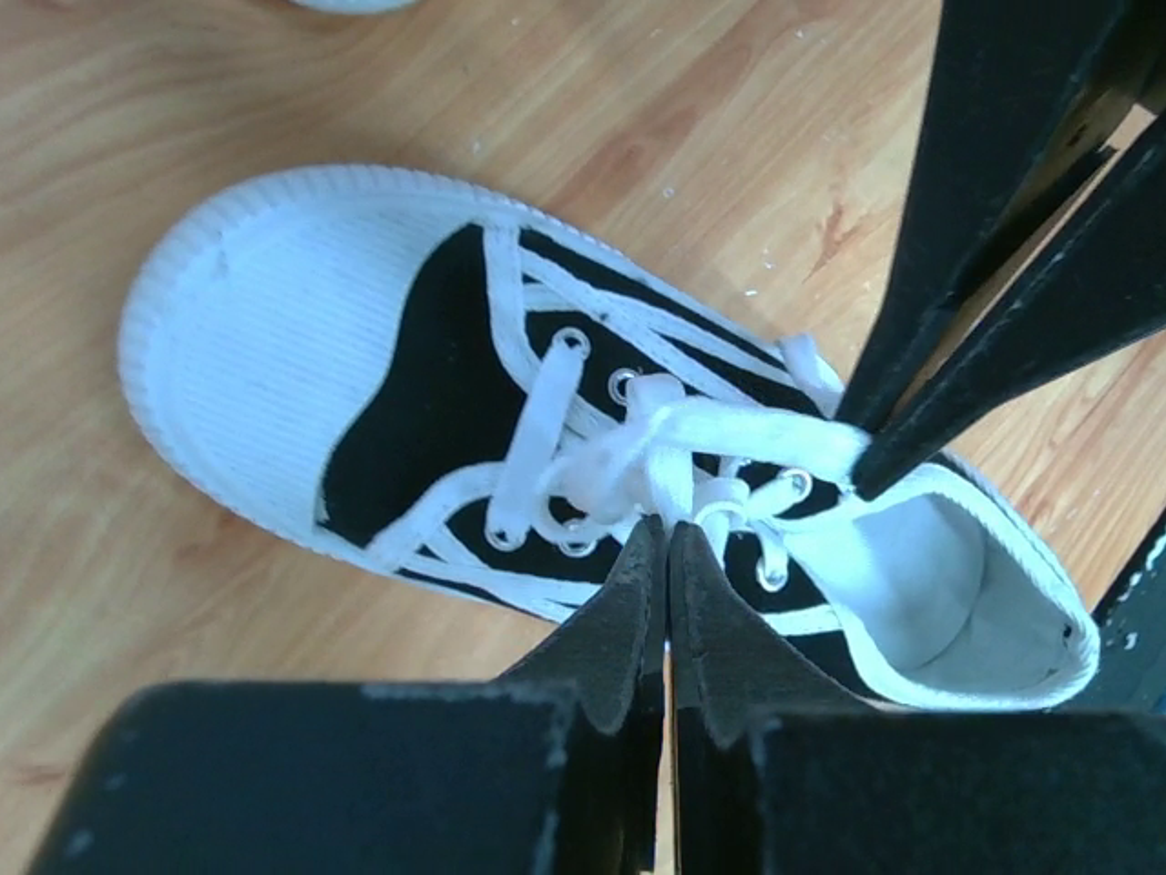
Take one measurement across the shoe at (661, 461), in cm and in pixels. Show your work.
Actual span ≈ 23.3 cm
Edges: (139, 279), (1085, 610)
Apparent span = √((1085 − 139)² + (610 − 279)²) = 1002 px
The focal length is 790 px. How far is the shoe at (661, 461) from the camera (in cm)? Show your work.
Depth = focal length × actual span ÷ apparent span = 790 × 23.3 ÷ 1002 = 18.4 cm
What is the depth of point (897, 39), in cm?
26.3
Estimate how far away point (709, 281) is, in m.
0.24
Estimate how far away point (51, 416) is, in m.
0.18
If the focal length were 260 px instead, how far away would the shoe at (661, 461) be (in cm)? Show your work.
Depth = focal length × actual span ÷ apparent span = 260 × 23.3 ÷ 1002 = 6.0 cm
